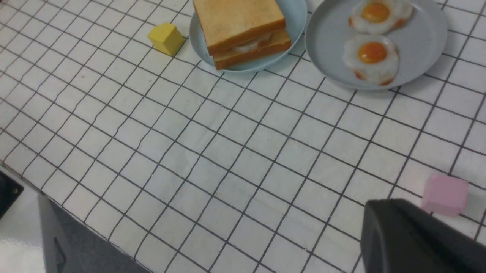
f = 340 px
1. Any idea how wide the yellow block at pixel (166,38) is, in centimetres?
4.6 cm
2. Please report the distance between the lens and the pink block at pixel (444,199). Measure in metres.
0.361 m
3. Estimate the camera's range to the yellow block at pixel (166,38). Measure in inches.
21.2 in
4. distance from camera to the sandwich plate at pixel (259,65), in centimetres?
51.8 cm
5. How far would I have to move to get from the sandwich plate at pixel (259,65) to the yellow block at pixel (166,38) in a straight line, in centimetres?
15.3 cm
